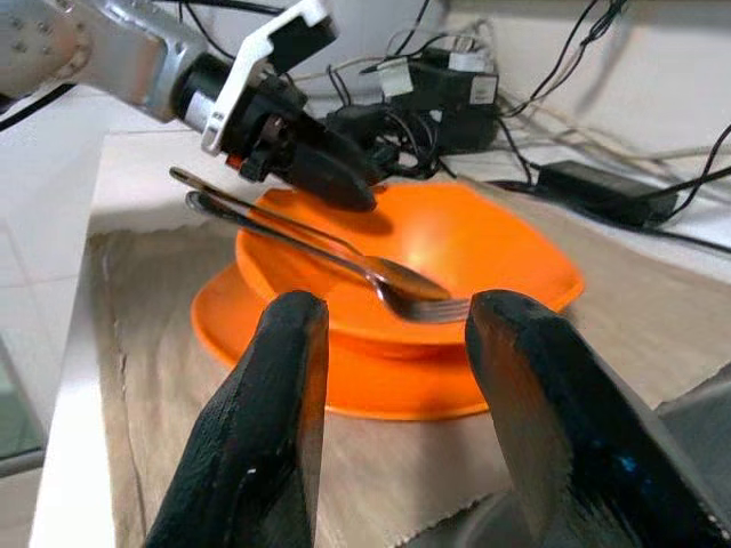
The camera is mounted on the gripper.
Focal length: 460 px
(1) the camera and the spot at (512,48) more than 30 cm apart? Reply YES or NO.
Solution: YES
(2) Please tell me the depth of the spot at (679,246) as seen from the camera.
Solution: That's 44.0 cm.
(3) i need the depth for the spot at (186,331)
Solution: Depth: 27.5 cm.
